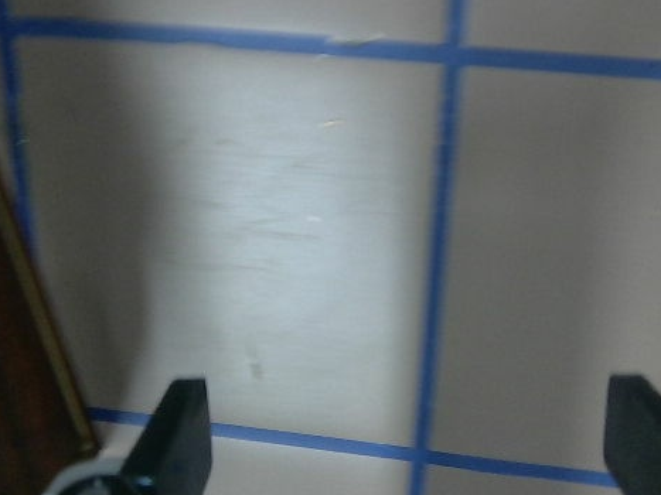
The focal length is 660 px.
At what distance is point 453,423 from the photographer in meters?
0.39

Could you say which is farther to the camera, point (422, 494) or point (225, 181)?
point (422, 494)

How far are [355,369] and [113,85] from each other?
7.98 inches

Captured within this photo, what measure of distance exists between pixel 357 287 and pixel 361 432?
0.09 meters

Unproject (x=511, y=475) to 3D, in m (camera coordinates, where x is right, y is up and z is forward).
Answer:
(0.107, -0.135, 0.390)

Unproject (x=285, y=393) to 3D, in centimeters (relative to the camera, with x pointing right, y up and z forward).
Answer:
(-2.6, -8.6, 39.3)

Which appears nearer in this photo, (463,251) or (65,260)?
(463,251)

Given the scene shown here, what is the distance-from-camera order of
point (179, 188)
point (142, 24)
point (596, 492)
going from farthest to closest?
1. point (596, 492)
2. point (179, 188)
3. point (142, 24)

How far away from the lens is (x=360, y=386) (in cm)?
38.4

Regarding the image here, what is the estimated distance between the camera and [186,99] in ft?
1.13

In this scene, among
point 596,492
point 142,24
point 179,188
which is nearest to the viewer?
point 142,24

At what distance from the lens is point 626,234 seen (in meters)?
0.34

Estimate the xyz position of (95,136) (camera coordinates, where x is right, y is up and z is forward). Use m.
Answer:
(-0.125, 0.059, 0.356)

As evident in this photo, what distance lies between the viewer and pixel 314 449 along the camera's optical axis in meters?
0.40

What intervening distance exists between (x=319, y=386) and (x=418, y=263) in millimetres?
96

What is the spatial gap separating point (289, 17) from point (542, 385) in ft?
0.79

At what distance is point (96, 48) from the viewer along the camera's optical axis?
0.34m

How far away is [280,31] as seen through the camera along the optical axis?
1.069 ft

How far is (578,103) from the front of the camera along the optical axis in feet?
1.04

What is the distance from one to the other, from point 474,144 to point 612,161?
0.07 m

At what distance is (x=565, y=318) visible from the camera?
355mm

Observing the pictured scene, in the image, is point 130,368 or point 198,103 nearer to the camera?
point 198,103
